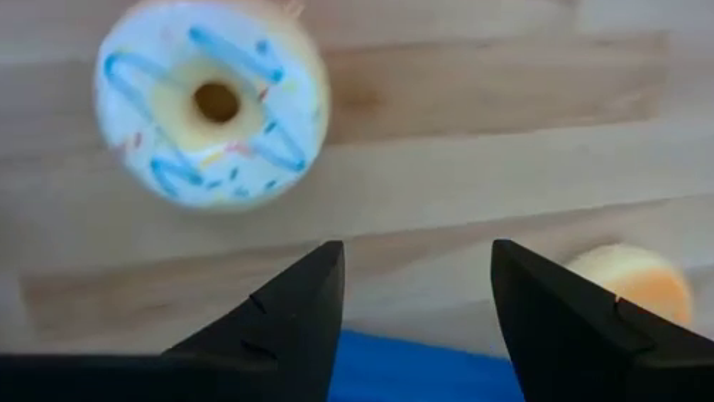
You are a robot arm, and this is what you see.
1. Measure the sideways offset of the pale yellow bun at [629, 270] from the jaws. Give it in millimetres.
Estimate: 113 mm right.
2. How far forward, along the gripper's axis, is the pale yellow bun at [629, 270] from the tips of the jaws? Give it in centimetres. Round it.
About 10 cm along the axis.
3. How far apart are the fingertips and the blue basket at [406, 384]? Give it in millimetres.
120 mm from the fingertips.
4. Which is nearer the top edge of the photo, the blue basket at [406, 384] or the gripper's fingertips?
The gripper's fingertips are nearer the top of the photo than the blue basket at [406, 384].
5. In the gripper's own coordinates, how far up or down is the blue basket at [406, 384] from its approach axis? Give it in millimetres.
It's 102 mm down in the gripper's frame.
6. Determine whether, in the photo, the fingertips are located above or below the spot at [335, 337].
The fingertips appear above the spot at [335, 337] in the photo.
